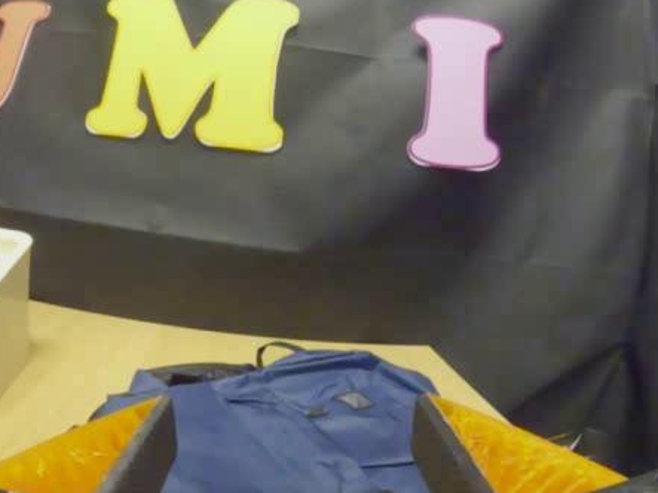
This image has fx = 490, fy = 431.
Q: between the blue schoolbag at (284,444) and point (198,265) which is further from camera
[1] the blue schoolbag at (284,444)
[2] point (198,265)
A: 2
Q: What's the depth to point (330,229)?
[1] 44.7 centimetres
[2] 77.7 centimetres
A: 2
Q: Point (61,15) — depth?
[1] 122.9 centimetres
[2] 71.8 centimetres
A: 2
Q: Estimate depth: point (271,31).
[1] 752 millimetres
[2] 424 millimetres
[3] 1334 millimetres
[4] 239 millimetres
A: 1
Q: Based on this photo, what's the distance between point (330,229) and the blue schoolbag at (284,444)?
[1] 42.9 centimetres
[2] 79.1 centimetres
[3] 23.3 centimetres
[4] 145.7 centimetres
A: 1
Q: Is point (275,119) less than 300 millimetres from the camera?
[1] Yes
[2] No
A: 2
